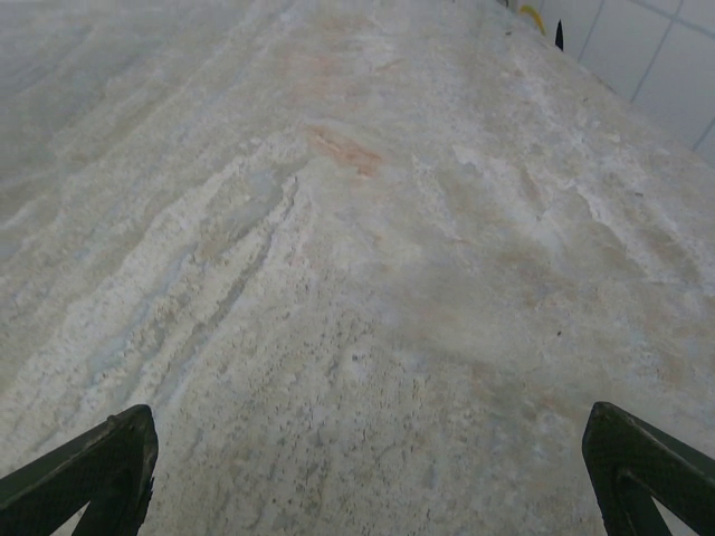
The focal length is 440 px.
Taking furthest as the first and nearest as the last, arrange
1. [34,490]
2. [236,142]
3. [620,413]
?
[236,142] → [620,413] → [34,490]

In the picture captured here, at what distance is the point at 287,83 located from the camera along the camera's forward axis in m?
0.279

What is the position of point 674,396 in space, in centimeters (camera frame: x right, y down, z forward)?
(9.9, 4.1, 13.7)

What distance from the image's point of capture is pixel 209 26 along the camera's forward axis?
346mm

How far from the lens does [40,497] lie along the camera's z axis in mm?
62

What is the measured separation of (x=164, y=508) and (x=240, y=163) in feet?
0.514

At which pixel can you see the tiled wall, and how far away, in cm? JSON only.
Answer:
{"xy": [659, 57], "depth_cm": 31.7}

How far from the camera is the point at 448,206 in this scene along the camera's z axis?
0.198 meters

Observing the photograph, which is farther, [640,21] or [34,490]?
[640,21]

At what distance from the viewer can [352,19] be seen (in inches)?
14.08

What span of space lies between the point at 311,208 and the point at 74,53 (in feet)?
0.828

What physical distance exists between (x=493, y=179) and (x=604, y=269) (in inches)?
2.65

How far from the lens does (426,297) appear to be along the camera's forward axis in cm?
16.3

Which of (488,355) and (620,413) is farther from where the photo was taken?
(488,355)

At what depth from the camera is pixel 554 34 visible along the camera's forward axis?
43.0 cm

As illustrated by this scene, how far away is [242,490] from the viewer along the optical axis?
0.386 feet

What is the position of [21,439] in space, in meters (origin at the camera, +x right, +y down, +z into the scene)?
(-0.100, 0.050, 0.127)
